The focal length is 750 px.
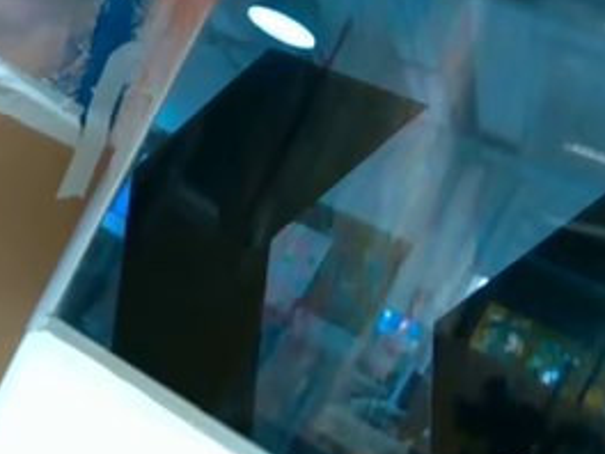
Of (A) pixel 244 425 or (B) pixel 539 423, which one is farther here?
(A) pixel 244 425

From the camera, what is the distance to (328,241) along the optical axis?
2.816 ft

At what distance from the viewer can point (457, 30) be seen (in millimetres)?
859

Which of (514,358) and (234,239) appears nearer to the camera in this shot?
(514,358)

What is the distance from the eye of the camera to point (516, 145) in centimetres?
82.4

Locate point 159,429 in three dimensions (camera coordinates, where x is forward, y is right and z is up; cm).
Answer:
(85.7, -16.9, -23.8)

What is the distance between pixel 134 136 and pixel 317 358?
1.143 feet

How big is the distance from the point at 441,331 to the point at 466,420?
0.093m

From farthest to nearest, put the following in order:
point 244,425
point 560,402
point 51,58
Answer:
point 244,425 → point 560,402 → point 51,58

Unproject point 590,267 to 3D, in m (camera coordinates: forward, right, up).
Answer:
(0.790, 0.277, -0.040)

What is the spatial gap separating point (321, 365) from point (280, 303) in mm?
83

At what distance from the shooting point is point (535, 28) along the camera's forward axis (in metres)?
0.837

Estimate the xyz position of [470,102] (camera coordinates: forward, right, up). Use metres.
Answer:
(0.844, 0.175, 0.134)

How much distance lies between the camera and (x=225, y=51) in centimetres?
93.2

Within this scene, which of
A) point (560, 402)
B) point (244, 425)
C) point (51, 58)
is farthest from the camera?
point (244, 425)

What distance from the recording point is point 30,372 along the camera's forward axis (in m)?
0.890

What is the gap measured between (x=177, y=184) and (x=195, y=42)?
7.29 inches

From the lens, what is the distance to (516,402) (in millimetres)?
788

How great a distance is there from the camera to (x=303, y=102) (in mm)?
893

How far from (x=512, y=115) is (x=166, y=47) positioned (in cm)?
39.9

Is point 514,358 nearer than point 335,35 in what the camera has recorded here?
Yes

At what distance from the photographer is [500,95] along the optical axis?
32.95 inches

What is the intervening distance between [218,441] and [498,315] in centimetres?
33.3
